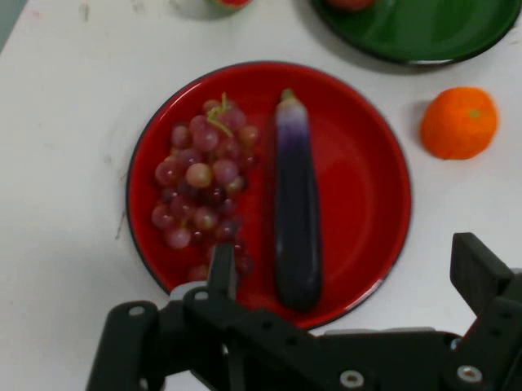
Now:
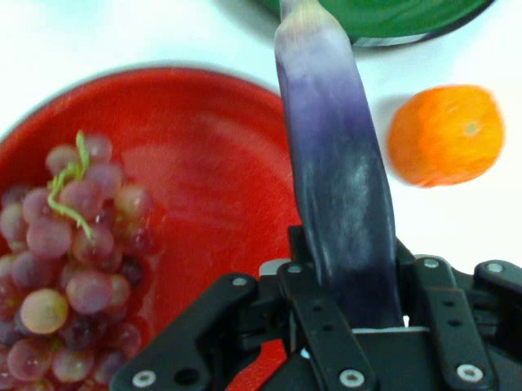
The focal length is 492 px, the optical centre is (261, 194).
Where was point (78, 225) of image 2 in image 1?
[223, 134]
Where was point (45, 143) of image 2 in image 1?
[202, 97]
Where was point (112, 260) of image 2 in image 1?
[236, 163]
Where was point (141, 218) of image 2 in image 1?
[254, 146]
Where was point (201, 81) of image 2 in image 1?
[302, 70]
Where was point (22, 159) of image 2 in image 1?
[187, 104]
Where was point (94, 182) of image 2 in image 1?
[233, 115]
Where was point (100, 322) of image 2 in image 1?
[225, 196]
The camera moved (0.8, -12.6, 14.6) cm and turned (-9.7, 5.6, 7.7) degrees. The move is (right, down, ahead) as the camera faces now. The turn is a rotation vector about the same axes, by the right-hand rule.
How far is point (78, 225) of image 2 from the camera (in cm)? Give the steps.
Match in image 1: (223, 134)
Lens distortion: small
Corrected for the turn = (223, 134) rotated by (9.7, -5.6, -7.7) degrees = (158, 55)
Shift in y = 55 - 225 = -170 px
Pixels from centre = 55 - 194 = -139 px
Depth = (focal length * move down - pixels from centre * move ahead) / shift = (492 * (-12.6) - (-139) * 14.6) / (-170) = (-6199.2 - (-2029.4)) / (-170) = -4169.8 / (-170) = 24.5 cm
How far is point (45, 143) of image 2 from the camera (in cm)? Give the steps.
Match in image 1: (202, 97)
Lens distortion: small
Corrected for the turn = (202, 97) rotated by (9.7, -5.6, -7.7) degrees = (129, 17)
Shift in y = 17 - 143 = -126 px
Pixels from centre = 17 - 194 = -177 px
Depth = (focal length * move down - pixels from centre * move ahead) / shift = (492 * (-12.6) - (-177) * 14.6) / (-126) = (-6199.2 - (-2584.2)) / (-126) = -3615 / (-126) = 28.7 cm
